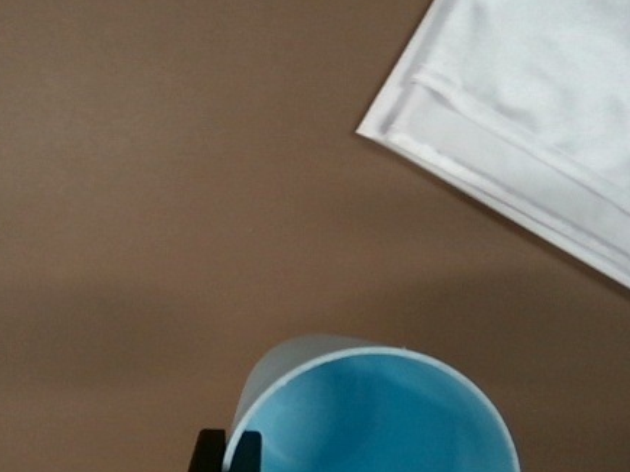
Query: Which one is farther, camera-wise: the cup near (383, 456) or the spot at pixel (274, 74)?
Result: the spot at pixel (274, 74)
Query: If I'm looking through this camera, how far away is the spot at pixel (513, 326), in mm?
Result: 383 mm
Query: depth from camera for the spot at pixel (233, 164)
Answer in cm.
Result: 35.6 cm
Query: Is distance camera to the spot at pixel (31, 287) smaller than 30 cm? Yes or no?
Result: no
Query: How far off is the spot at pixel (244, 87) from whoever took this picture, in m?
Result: 0.350 m
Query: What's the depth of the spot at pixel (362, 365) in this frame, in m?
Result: 0.222 m
